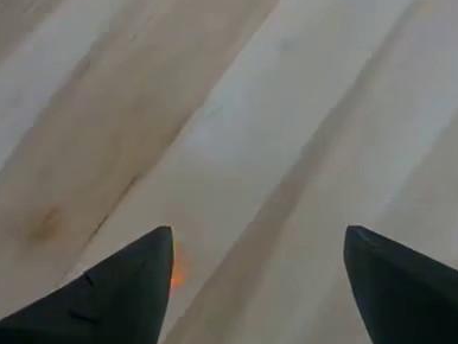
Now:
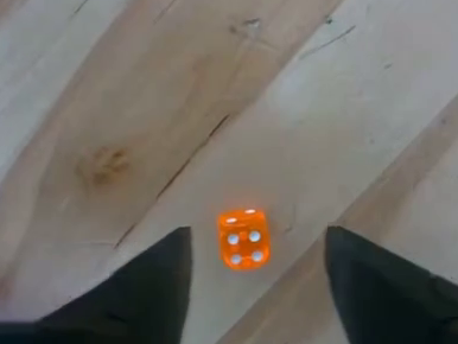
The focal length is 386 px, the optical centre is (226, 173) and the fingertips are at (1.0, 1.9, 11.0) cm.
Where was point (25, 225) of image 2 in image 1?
out of view
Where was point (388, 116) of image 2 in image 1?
[261, 159]
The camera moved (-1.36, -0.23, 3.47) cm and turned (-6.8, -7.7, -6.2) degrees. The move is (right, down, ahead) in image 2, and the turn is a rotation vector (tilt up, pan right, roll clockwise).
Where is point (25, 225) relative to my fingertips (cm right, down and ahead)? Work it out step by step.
Same point in image 1: out of view, so can't triangulate
Depth by eye ≈ 12.0 cm
Right of the camera = (x - centre x) × depth / focal length = (25 - 226) × 12.0 / 386 = -6.2 cm
Down from the camera = (y - centre y) × depth / focal length = (225 - 173) × 12.0 / 386 = 1.6 cm
Offset = (right, down, depth) - fingertips = (-6.2, 1.6, 12.0) - (1.0, 1.9, 11.0) = (-7.2, -0.3, 1.0) cm
Between the fingers? no
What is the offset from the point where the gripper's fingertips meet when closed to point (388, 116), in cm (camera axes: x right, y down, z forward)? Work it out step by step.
Same point in image 1: (261, 159)
Lens distortion: small
Corrected for the turn = (261, 159) rotated by (6.8, 7.7, 6.2) degrees = (319, 119)
Disparity in x = 319 - 388 = -69 px
Pixels from centre = 319 - 226 = 93 px
Depth = (focal length × move right - pixels from centre × move ahead) / disparity = (386 × (-1.36) - 93 × 3.47) / (-69) = (-524.96 - 322.71) / (-69) = -847.67 / (-69) = 12.3 cm
Right of the camera = (x - centre x) × depth / focal length = (388 - 226) × 12.3 / 386 = 5.2 cm
Down from the camera = (y - centre y) × depth / focal length = (116 - 173) × 12.3 / 386 = -1.8 cm
Offset = (right, down, depth) - fingertips = (5.2, -1.8, 12.3) - (1.0, 1.9, 11.0) = (4.2, -3.7, 1.3) cm
Between the fingers? no
